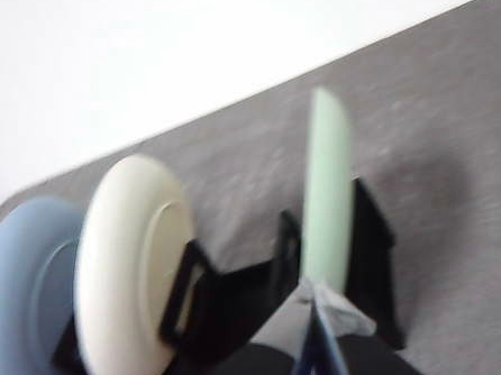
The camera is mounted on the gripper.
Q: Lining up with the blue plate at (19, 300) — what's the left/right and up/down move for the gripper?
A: left 23.1 centimeters and down 14.7 centimeters
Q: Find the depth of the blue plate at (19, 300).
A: 39.9 centimeters
